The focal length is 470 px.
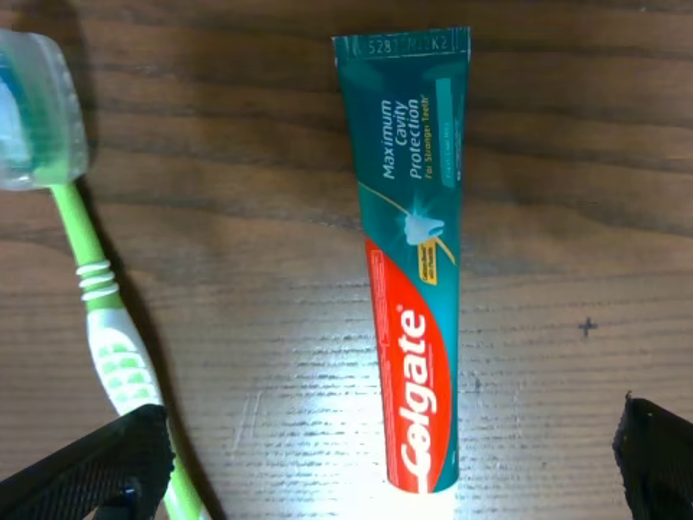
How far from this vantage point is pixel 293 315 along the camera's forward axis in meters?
0.141

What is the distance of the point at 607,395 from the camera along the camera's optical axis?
142mm

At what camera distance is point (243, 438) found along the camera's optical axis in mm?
151

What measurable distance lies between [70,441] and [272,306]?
0.261 feet

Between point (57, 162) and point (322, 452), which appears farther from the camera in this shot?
point (322, 452)

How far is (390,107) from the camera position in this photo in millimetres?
114

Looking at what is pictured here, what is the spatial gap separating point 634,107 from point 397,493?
0.453 ft

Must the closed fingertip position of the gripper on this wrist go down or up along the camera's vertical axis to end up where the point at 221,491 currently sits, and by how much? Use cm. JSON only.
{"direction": "down", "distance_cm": 4.2}

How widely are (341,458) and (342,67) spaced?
0.117m

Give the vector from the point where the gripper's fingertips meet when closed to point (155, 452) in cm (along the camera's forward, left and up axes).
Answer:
(0.1, 4.5, -0.4)

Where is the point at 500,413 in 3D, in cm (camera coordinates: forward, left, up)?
(14.5, -4.9, -4.9)

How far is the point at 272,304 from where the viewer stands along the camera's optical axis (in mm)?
140

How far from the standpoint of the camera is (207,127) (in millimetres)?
129

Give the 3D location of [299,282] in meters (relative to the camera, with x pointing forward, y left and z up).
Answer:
(0.138, 0.013, -0.006)

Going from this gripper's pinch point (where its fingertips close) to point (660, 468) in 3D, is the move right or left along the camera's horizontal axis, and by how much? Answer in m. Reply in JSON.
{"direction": "right", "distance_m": 0.043}

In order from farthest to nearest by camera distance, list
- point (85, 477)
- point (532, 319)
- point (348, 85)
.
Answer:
point (532, 319) → point (348, 85) → point (85, 477)

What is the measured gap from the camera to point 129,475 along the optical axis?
0.087 m

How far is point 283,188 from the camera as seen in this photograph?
132 millimetres

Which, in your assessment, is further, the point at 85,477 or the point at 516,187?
the point at 516,187

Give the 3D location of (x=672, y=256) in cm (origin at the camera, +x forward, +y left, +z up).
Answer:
(13.0, -9.6, 0.1)

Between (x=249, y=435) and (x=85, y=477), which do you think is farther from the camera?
(x=249, y=435)

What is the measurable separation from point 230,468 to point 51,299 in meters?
0.075

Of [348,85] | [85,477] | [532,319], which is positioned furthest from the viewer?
[532,319]

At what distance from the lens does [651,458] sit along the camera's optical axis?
73 mm

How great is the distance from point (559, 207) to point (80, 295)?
0.462 feet

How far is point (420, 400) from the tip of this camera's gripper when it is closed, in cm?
3.1

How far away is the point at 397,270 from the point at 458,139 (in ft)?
0.118
